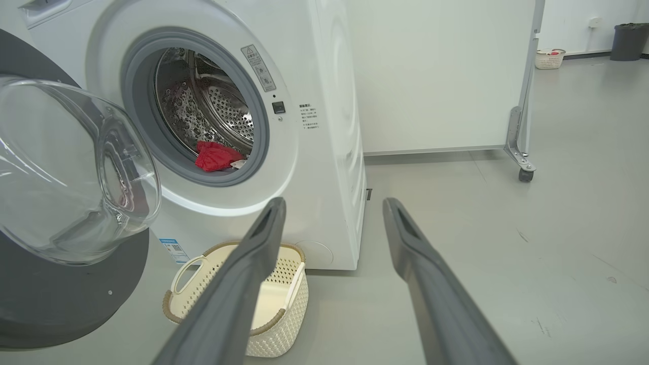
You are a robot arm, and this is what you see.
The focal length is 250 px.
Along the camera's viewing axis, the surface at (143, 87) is 19.8 inches out.
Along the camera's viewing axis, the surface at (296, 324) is 20.2 inches out.
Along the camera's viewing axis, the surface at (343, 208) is 20.5 inches out.
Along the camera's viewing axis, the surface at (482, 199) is 32.0 inches out.
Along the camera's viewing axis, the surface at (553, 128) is 45.5 inches out.
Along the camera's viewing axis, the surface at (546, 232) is 25.3 inches out.
